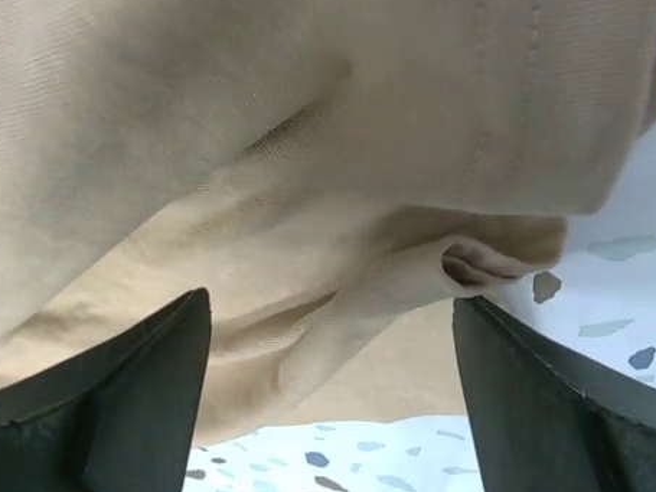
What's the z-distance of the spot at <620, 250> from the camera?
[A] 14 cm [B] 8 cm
[A] 14 cm
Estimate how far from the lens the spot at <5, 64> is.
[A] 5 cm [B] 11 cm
[B] 11 cm
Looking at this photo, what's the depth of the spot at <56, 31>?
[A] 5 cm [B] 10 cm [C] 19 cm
[B] 10 cm
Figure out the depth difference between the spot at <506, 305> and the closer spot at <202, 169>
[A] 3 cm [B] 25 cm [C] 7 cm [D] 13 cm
[A] 3 cm
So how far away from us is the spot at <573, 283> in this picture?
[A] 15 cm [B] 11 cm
[A] 15 cm
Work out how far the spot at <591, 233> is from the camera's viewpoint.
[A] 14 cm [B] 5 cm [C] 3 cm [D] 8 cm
[A] 14 cm
